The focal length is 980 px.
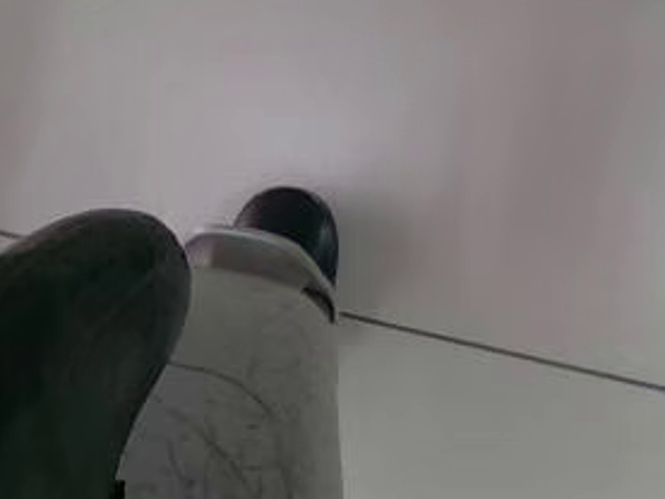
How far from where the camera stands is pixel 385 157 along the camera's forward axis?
0.60 meters

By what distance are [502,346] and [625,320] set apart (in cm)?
7.8

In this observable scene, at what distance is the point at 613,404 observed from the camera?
607mm

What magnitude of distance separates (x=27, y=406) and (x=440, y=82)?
1.792 feet

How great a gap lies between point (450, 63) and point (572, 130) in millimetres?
87

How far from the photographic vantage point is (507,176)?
599 millimetres

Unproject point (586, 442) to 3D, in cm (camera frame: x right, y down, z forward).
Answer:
(15.9, 11.9, 61.0)

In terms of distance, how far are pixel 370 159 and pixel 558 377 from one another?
0.18 m

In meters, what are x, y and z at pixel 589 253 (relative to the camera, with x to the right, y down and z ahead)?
(0.161, 0.001, 0.600)

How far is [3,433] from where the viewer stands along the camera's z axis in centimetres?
6.8

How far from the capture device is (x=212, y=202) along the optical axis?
0.60m

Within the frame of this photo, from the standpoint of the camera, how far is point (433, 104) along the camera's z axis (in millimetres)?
598

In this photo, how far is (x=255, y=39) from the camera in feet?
1.95

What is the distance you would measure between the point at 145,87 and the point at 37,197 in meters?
0.09

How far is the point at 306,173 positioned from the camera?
601mm

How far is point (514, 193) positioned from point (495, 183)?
0.53 inches

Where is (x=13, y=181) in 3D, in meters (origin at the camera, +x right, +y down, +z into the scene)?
(-0.195, -0.043, 0.599)

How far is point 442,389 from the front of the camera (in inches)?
24.02
